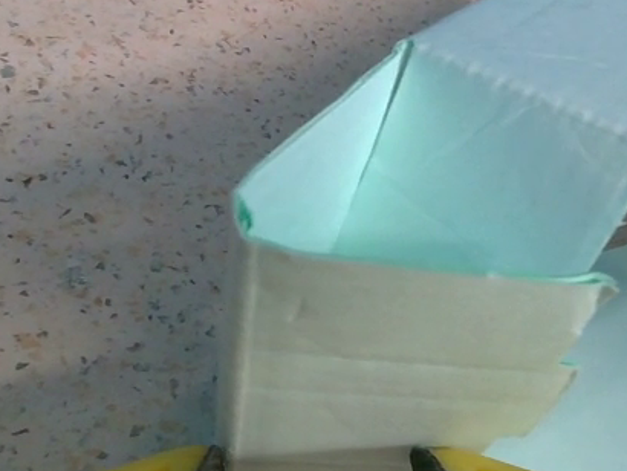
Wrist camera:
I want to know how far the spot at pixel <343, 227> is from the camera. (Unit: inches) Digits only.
3.9
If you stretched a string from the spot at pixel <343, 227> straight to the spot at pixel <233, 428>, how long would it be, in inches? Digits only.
1.4
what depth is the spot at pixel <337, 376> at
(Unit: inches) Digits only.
3.1
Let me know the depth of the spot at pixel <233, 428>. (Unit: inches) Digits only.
3.4
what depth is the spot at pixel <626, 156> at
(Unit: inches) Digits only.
3.0
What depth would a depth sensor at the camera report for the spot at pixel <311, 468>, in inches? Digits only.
3.7
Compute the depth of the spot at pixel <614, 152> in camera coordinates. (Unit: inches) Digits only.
3.0
